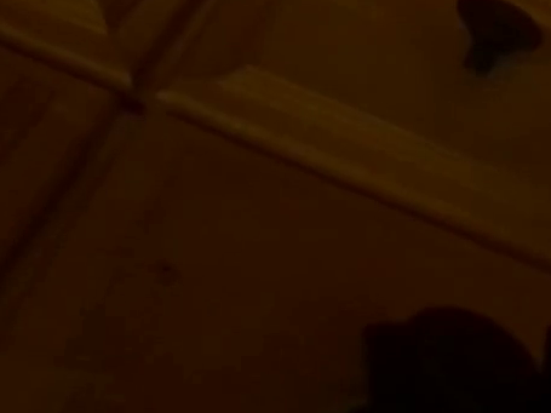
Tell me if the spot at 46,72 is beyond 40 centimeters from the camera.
nope
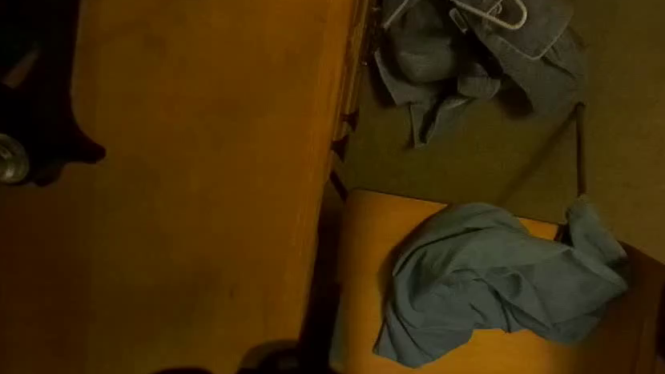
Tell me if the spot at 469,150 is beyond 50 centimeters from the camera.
yep
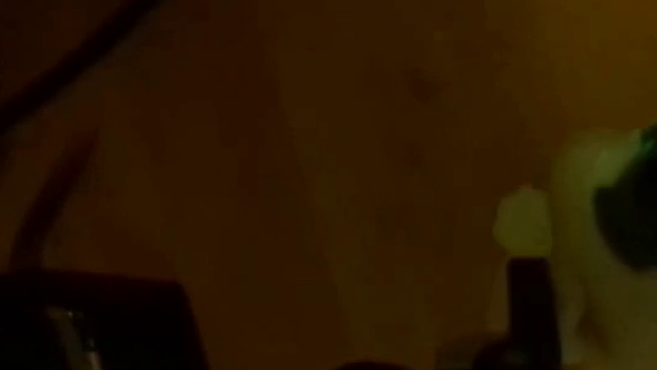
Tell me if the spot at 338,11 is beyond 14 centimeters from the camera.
yep
